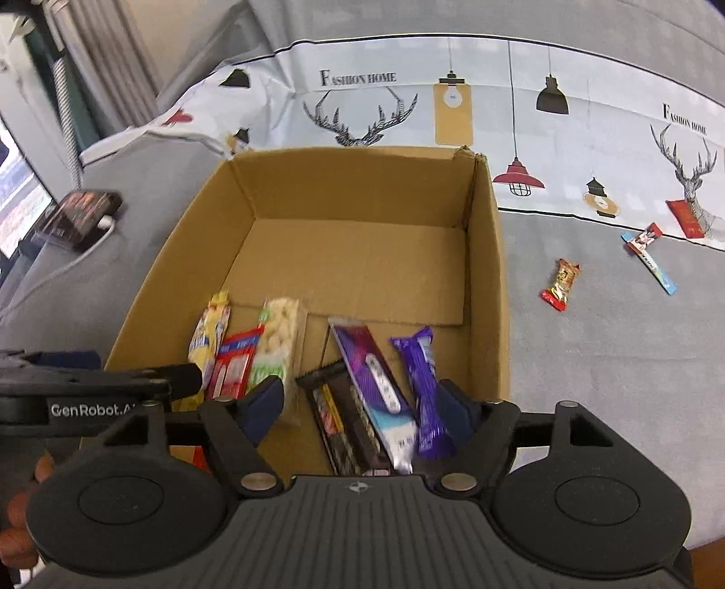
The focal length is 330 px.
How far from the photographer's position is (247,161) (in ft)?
1.124

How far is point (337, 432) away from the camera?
24.7cm

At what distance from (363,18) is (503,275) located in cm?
48.4

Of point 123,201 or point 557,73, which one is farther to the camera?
point 557,73

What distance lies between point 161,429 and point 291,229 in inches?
13.83

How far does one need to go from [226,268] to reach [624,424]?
458 millimetres

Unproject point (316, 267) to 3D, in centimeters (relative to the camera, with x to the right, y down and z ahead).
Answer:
(-4.4, -3.8, 36.2)

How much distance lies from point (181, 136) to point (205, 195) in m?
0.132

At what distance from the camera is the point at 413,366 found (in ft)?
0.872

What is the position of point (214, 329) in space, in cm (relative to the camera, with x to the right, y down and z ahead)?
(-14.0, 2.6, 31.1)

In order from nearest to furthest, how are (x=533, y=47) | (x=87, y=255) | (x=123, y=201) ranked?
(x=87, y=255) < (x=123, y=201) < (x=533, y=47)

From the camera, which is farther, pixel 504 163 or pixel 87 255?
pixel 504 163

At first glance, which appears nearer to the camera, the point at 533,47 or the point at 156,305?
the point at 156,305

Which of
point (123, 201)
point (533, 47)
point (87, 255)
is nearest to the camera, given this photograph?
point (87, 255)

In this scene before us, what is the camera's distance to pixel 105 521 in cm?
3.6

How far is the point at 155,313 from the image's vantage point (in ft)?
0.863

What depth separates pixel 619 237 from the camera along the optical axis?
0.357 metres

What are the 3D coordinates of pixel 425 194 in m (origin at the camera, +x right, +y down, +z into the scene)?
(0.070, -0.114, 0.340)

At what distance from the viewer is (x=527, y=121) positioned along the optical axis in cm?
42.5

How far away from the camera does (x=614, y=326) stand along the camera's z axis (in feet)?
0.972

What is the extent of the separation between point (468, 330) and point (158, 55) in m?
1.033

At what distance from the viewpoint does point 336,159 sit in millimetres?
325

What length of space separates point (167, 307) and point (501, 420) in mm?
293
